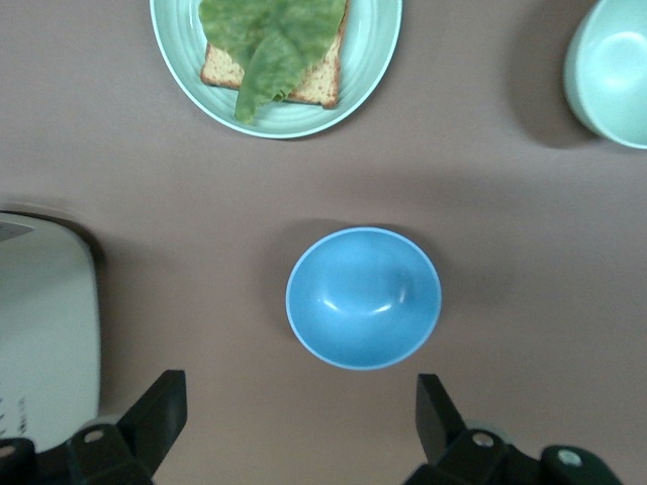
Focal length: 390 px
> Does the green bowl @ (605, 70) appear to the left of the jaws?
No.
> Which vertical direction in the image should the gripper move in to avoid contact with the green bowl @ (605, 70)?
Down.
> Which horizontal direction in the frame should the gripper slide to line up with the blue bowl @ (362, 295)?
Right.
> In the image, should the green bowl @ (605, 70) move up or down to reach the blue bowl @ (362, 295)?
Down.
